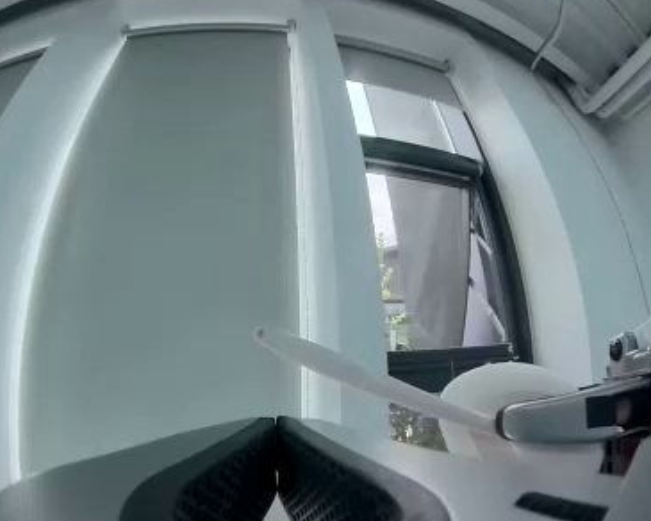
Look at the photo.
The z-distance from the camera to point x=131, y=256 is 62.0 cm.
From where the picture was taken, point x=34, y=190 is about 53.8 cm away.
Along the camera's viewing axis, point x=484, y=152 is 124.7 cm out.
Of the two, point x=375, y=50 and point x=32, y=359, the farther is point x=375, y=50.
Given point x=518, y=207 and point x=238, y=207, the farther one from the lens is point x=518, y=207.
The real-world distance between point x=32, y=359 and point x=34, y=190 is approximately 52.4 cm.
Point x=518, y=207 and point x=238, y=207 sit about 112.3 cm from each other.
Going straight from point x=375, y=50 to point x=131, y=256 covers 160.4 cm.
